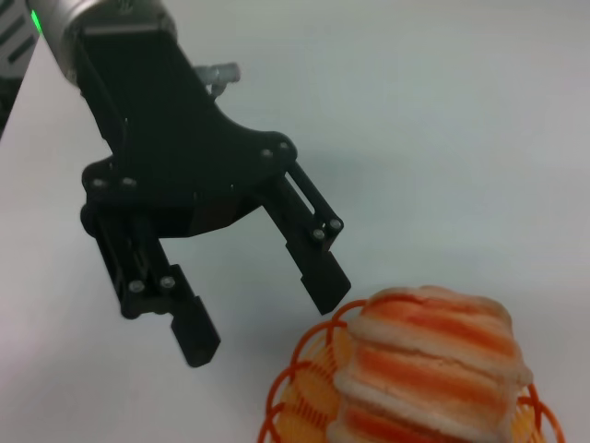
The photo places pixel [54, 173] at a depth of four hundred three millimetres.
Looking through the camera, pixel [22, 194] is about three hundred ninety-two millimetres away.
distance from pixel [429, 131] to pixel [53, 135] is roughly two hundred eighty millimetres
